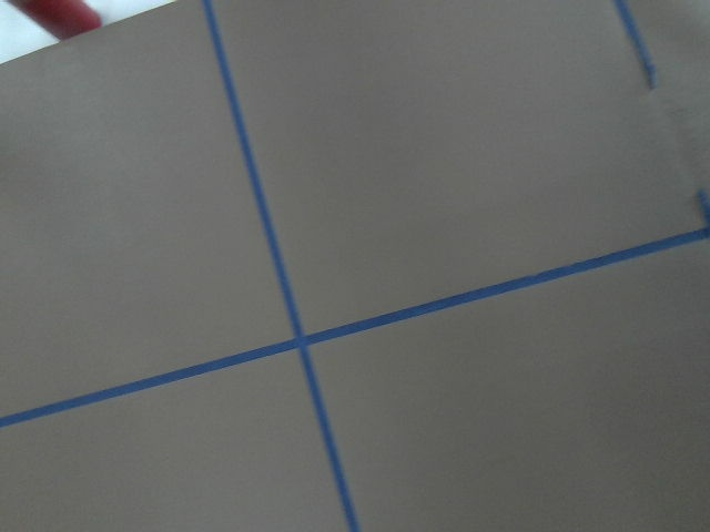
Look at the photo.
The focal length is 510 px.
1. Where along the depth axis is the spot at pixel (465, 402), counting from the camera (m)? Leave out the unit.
0.487
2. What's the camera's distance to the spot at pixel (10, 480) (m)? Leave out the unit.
0.541
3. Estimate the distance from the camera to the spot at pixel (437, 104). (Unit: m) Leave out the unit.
0.518
